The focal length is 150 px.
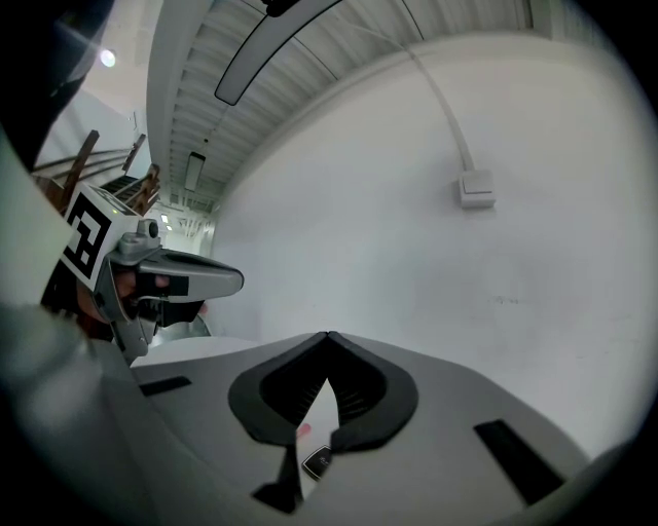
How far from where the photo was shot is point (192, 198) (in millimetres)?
3054

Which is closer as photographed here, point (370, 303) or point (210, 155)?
point (370, 303)

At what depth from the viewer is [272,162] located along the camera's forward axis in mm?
1160

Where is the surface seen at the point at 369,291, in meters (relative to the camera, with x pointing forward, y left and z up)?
(0.464, -0.123, -0.099)

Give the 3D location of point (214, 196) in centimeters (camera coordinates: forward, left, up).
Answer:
(280.0, 249.7, 135.4)

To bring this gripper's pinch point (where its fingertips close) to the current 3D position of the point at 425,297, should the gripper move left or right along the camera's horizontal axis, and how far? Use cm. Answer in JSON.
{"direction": "right", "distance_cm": 25.3}

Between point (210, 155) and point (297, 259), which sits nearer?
point (297, 259)

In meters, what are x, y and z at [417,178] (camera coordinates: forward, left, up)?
(0.408, -0.270, 0.247)

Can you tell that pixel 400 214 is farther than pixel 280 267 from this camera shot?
No

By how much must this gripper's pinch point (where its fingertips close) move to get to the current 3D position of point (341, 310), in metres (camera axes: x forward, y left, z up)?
(0.412, -0.049, -0.125)

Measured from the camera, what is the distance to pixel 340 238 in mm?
567

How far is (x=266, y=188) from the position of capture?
3.661 ft

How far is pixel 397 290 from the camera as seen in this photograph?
41.0 cm

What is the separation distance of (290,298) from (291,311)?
2.46 inches

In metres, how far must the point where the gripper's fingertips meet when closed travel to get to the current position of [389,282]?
0.37

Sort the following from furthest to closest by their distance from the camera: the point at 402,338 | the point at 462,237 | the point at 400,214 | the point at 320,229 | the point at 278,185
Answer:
the point at 278,185, the point at 320,229, the point at 400,214, the point at 402,338, the point at 462,237

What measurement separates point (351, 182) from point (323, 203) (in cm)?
15.3

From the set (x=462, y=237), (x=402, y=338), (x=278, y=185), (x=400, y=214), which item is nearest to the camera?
(x=462, y=237)

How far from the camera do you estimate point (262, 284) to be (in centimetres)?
90.9

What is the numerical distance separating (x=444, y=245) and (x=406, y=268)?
0.12 m

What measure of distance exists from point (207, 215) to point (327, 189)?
4669 mm

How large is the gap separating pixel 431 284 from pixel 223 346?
2.666 feet

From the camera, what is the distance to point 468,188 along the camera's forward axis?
0.915 ft

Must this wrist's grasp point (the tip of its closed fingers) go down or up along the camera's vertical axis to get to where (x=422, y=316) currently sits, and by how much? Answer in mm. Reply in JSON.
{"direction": "down", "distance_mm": 97}

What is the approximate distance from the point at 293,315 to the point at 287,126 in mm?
1579

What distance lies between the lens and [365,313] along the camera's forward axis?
0.46 m

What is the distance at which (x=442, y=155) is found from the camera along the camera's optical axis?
36.0 cm
